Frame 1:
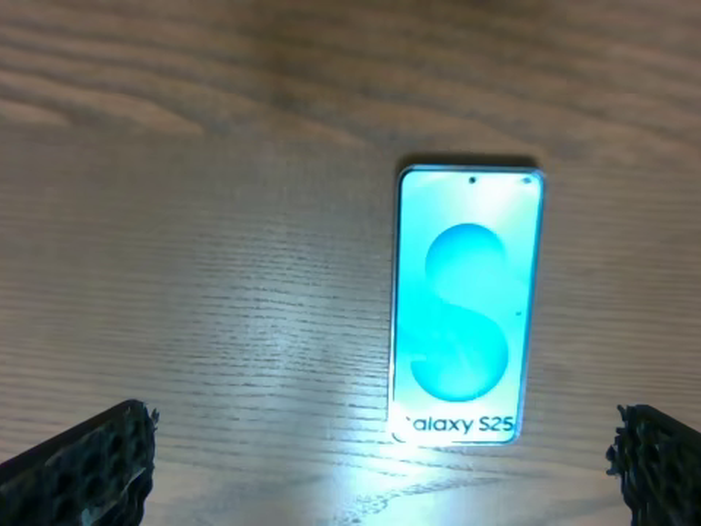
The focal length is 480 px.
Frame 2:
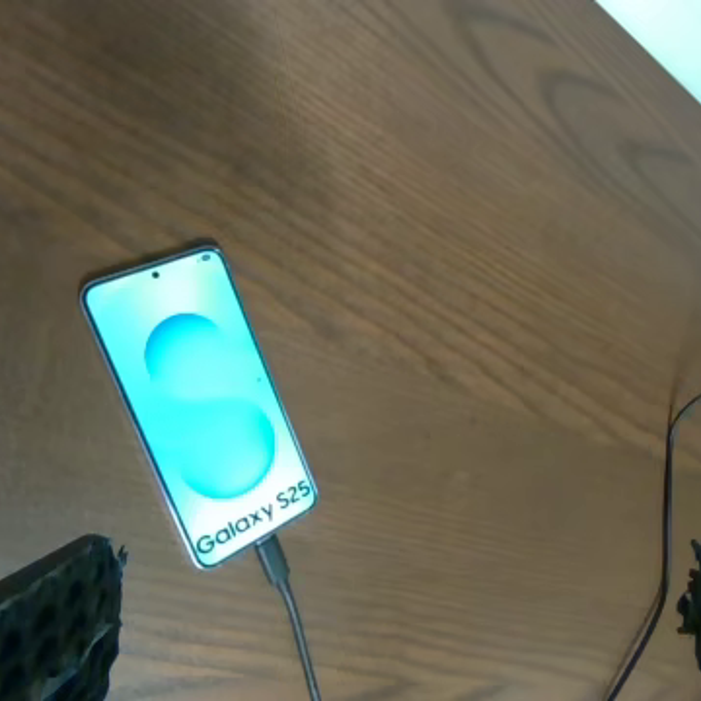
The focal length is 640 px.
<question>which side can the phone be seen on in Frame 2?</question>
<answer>Left.</answer>
